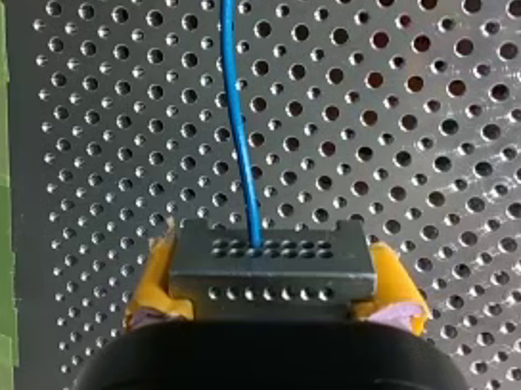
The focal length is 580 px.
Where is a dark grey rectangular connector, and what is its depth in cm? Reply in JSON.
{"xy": [297, 280], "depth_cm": 11.1}
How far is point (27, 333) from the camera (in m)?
0.413
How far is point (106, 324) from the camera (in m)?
0.393
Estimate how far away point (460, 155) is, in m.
0.298
